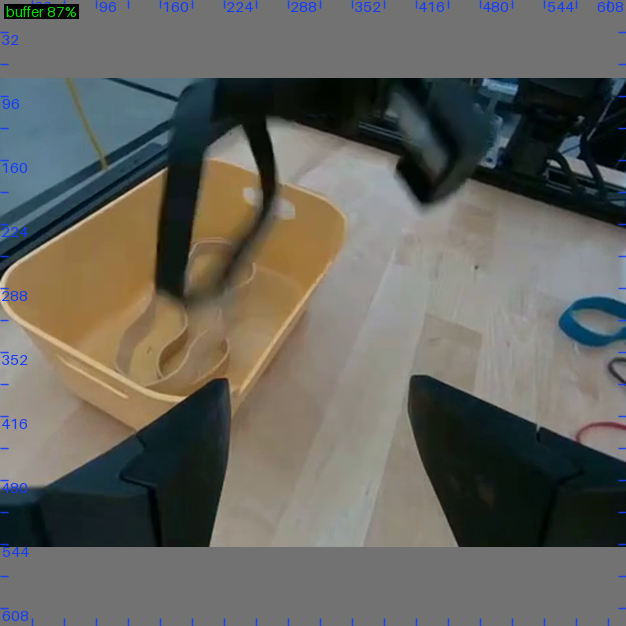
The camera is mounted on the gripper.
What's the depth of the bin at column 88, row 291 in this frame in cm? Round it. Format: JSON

{"value_cm": 28}

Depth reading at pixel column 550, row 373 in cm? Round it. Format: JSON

{"value_cm": 35}

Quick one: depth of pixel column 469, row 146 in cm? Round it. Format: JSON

{"value_cm": 17}

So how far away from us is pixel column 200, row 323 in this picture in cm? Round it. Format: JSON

{"value_cm": 31}

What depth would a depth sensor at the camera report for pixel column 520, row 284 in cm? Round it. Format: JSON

{"value_cm": 43}

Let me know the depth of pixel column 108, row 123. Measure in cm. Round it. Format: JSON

{"value_cm": 220}

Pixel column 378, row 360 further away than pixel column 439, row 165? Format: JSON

{"value": true}

